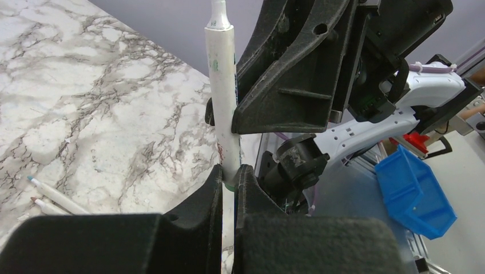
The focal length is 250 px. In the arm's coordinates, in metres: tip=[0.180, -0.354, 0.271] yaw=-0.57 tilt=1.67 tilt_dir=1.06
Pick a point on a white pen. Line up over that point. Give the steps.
White pen: at (47, 190)
Where the gripper would land: (232, 170)
Gap right in the image ≈ -0.134 m
Gap up in the image ≈ 0.084 m, ignoring height (the point only appears below the landing spot because of the viewpoint)
Image right, in the arm's axes = (cos(yaw), sin(yaw)) = (cos(-0.57), sin(-0.57)) = (0.842, -0.540)
Image up, in the arm's axes = (-sin(yaw), cos(yaw)) = (0.540, 0.842)
Move = gap right · image right + gap up · image up = -0.134 · (0.842, -0.540) + 0.084 · (0.540, 0.842) = (-0.067, 0.143) m
Target = tip + move = (0.180, -0.354) + (-0.067, 0.143) = (0.113, -0.211) m
Distance to move = √((-0.067)² + 0.143²) = 0.158 m
Already lined up (within 0.02 m)? 0.158 ≥ 0.02, so no
